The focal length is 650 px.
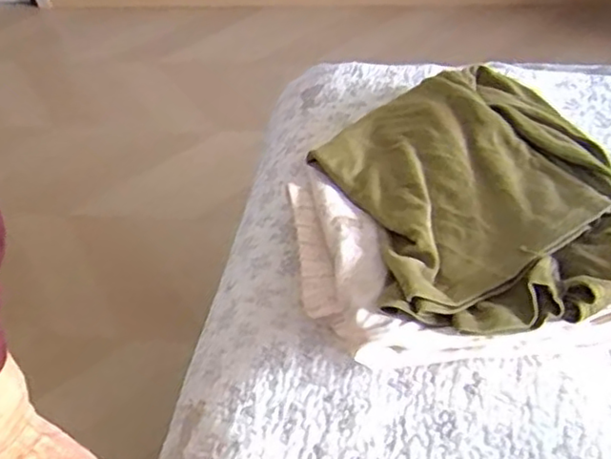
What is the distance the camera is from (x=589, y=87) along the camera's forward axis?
0.652 meters

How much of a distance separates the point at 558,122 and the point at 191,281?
97.5 centimetres

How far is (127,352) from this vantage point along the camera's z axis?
1.230 meters

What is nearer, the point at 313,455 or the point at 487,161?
the point at 313,455

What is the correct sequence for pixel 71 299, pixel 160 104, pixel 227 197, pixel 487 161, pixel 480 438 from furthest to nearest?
1. pixel 160 104
2. pixel 227 197
3. pixel 71 299
4. pixel 487 161
5. pixel 480 438

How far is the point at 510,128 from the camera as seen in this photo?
0.538 m

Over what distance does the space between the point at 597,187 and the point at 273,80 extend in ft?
4.791

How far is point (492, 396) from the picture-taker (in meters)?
0.430

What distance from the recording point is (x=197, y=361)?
1.703 ft

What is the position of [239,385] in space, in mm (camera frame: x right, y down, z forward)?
(-46, 109, 462)

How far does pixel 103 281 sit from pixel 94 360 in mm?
180

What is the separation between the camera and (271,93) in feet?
5.920

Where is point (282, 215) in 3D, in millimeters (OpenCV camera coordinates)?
(-20, -13, 571)

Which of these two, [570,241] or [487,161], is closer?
[570,241]

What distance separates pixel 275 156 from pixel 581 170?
11.40 inches

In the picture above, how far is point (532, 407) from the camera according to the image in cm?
42.2

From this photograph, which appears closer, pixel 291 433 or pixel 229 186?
pixel 291 433

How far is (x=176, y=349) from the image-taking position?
4.062ft

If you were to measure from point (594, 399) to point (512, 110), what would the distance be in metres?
0.252

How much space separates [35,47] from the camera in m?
2.090

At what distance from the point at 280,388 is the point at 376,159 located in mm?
208

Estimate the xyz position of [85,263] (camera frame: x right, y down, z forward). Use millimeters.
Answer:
(-451, 70, 1345)

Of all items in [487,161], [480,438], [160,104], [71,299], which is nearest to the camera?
[480,438]
